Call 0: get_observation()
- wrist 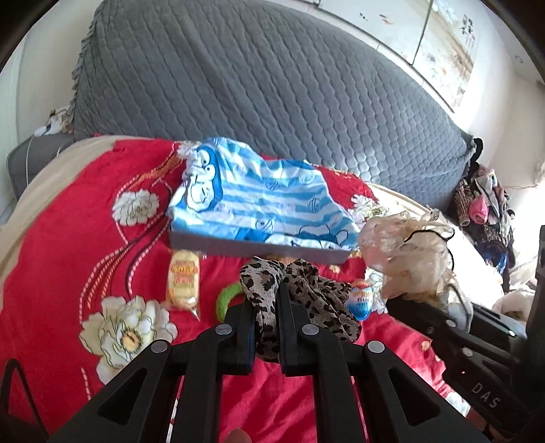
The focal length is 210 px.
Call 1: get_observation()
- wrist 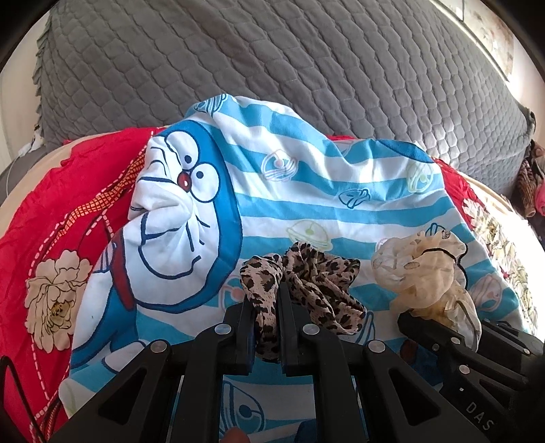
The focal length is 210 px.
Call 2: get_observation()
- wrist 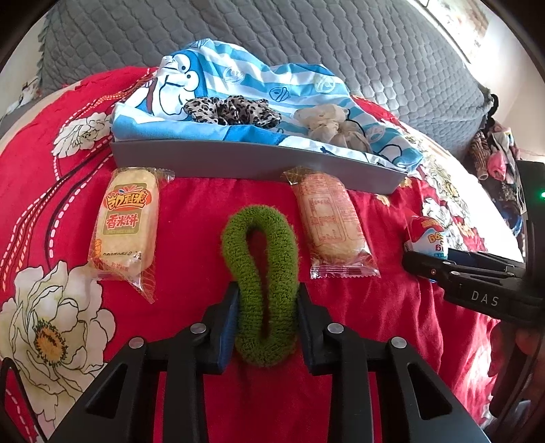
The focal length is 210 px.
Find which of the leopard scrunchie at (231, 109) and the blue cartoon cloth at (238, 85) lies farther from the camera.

The blue cartoon cloth.

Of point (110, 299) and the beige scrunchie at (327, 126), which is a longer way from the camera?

The beige scrunchie at (327, 126).

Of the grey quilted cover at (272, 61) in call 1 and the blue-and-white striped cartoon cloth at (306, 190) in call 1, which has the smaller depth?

The blue-and-white striped cartoon cloth.

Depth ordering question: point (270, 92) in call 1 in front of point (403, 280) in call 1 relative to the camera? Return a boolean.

False

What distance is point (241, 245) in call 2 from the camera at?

About 12.1cm.

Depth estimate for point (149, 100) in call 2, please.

About 16.9cm.

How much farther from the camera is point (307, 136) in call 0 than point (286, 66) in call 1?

37.0cm.

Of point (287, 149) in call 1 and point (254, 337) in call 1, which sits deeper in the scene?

Point (287, 149) in call 1.

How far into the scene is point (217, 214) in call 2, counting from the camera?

About 15.2cm.

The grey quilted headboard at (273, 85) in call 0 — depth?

About 55.7cm.

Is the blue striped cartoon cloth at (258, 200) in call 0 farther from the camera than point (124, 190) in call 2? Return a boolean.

True

